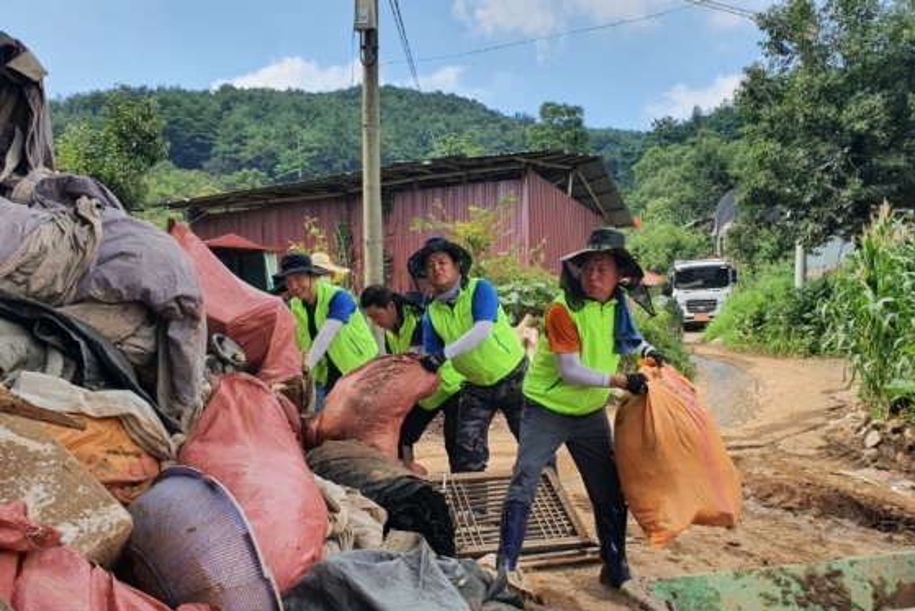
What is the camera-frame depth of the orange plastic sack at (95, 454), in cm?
232.6
